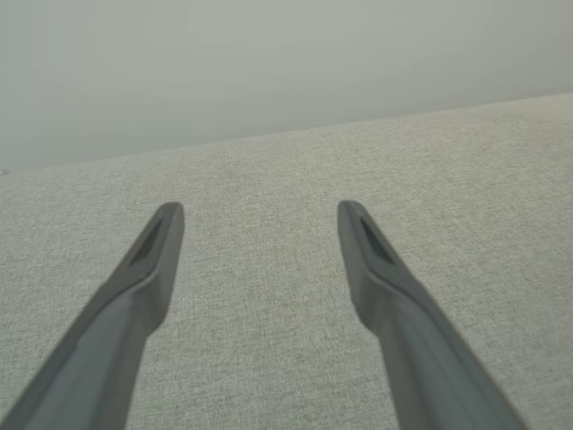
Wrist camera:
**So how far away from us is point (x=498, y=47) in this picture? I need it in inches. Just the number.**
25.6

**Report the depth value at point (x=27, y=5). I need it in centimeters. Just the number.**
46.7

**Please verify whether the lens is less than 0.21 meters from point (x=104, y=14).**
Nope

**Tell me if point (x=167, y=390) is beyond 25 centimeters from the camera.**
Nope

